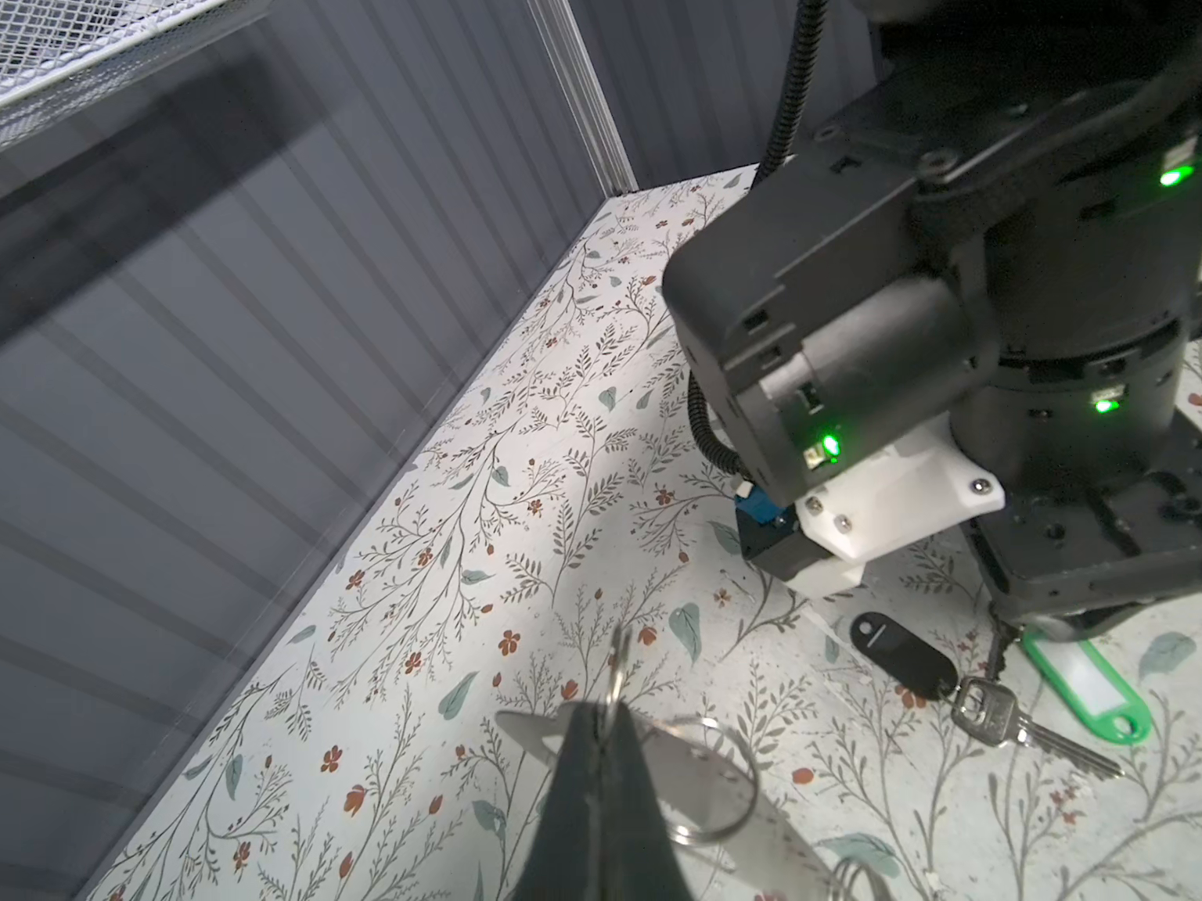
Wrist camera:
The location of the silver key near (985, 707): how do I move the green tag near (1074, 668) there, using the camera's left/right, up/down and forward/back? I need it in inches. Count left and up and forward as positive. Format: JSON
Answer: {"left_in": 1.4, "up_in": -0.7, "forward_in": 0.2}
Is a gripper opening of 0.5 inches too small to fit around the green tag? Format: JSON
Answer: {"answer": true}
